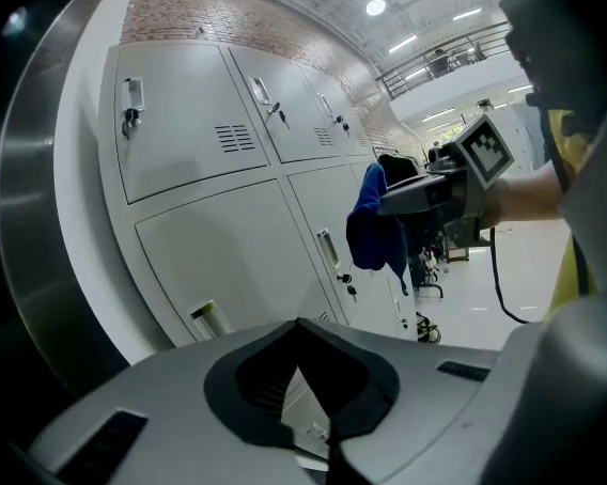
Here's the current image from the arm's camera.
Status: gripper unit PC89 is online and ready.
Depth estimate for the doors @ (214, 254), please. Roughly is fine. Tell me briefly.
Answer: Relative to the camera, the doors @ (214, 254) sits at a depth of 227 mm.
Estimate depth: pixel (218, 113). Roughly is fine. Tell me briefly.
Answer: The estimated depth of pixel (218, 113) from the camera is 240 mm.
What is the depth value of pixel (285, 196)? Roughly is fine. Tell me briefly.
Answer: The camera is separated from pixel (285, 196) by 324 mm.
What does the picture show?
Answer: A gripper faces a bank of light grey lockers with keys in their locks, while another gripper, held by a person, grips a blue cloth item.
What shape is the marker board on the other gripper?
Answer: The marker board is square.
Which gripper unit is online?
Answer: The gripper unit online is PC89.
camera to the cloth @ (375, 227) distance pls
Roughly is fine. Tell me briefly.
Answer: The cloth @ (375, 227) sits 196 mm from the camera.
